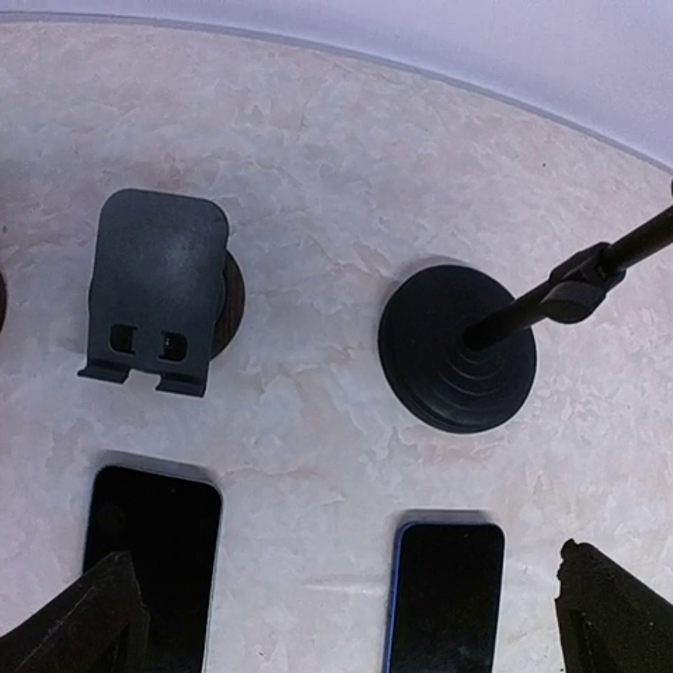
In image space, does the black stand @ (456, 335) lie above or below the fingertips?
Above.
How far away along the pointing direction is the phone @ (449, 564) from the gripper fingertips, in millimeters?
Approximately 119 millimeters.
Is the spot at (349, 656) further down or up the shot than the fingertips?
Down.
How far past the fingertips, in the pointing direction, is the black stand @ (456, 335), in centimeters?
Approximately 21.4 centimeters.
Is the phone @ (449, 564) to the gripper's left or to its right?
Right.
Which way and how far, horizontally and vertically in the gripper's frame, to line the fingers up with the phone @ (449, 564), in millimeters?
Right by 62 millimeters, down by 151 millimeters.
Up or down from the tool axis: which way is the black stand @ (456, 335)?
Down.
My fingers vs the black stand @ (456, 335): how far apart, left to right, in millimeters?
Right by 71 millimeters.
